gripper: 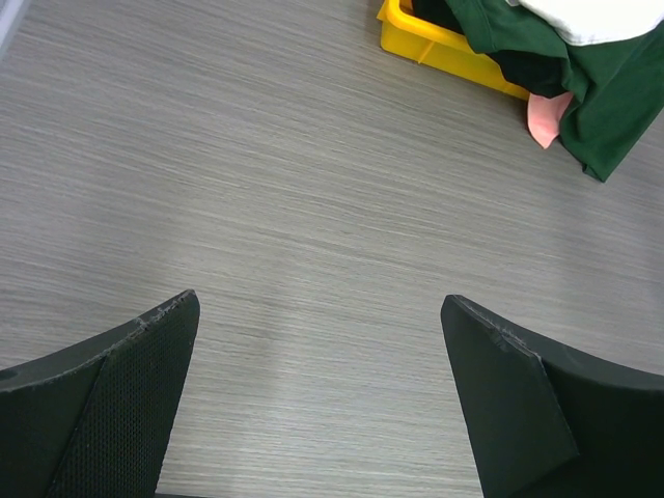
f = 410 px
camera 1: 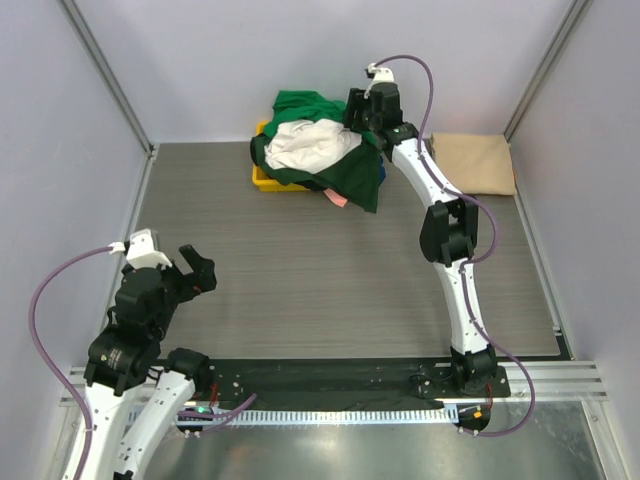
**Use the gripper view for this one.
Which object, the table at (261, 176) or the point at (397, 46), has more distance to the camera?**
the point at (397, 46)

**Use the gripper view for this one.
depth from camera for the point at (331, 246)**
Roughly 405 millimeters from the viewpoint.

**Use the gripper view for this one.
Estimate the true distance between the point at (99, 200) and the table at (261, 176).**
roughly 145 millimeters

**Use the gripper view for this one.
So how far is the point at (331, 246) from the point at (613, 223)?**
About 394 millimeters apart.

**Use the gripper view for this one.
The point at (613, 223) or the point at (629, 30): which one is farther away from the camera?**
The point at (613, 223) lies farther out.

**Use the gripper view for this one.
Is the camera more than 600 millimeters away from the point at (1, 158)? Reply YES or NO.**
NO

